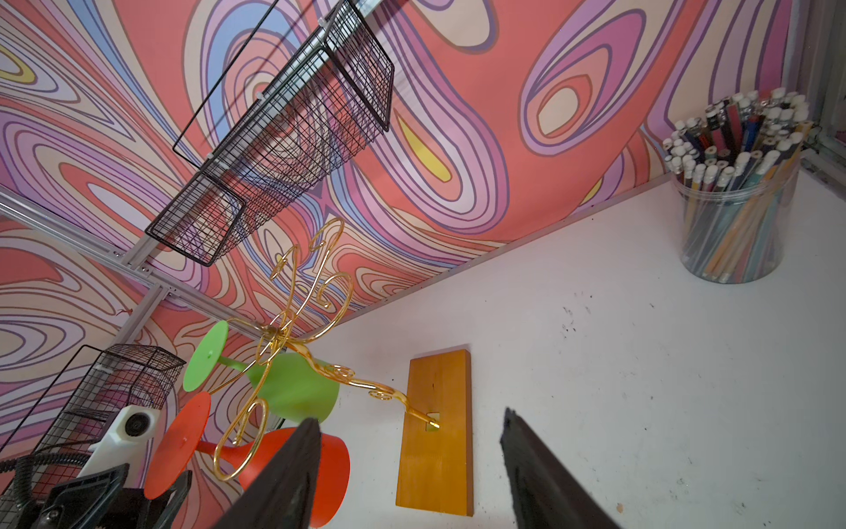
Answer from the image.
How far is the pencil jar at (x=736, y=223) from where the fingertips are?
39.7 cm
